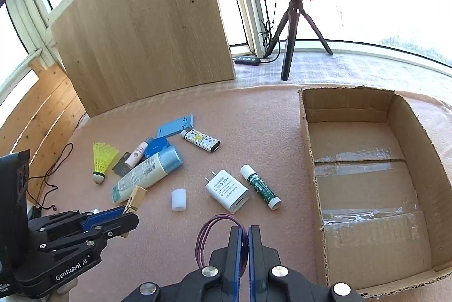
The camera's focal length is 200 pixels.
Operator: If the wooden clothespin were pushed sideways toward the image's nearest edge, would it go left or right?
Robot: Left.
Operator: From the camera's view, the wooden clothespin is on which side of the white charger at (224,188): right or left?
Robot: Left.
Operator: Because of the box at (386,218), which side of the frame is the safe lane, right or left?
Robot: Left.
